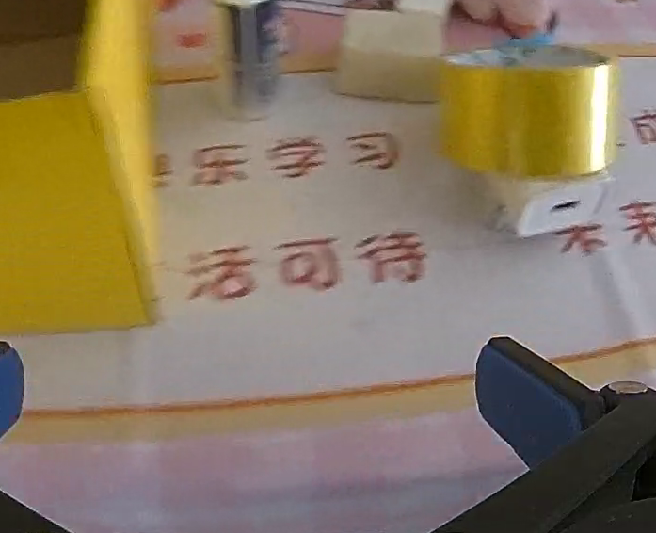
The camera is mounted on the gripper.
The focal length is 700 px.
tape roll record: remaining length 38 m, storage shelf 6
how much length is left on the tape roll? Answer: the tape roll has 38 m left.
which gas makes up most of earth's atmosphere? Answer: nitrogen
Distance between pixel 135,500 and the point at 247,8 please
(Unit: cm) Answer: 20.6
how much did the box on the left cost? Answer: can't tell from the photo
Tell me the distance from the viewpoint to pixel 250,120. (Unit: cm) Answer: 34.1
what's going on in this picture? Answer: a gripper with blue pads is over a cloth printed with chinese characters, with a yellow box, a shiny roll of tape and a few other small items on it.
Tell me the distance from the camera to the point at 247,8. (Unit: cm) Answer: 28.8
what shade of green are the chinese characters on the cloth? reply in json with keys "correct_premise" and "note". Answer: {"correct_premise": false, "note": "the characters are red, not green"}
